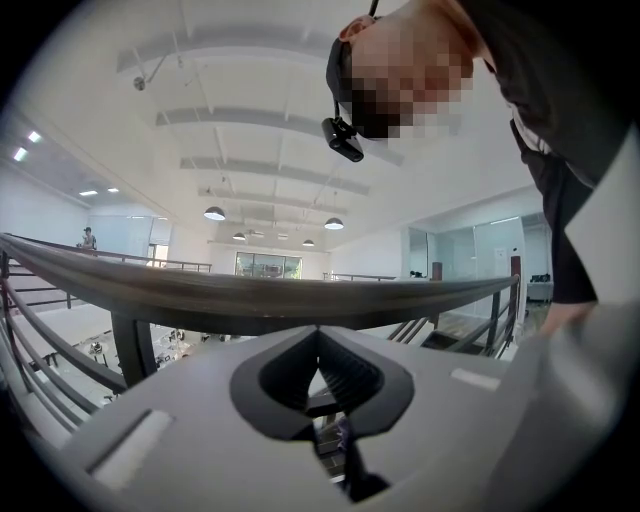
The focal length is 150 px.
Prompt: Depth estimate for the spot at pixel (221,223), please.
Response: 472.0cm

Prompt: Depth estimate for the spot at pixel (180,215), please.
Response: 282.0cm

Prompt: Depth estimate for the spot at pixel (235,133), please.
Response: 186.4cm

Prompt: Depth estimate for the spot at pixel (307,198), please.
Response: 380.7cm

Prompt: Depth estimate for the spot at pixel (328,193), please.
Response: 352.7cm

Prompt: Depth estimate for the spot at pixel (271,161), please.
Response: 258.1cm

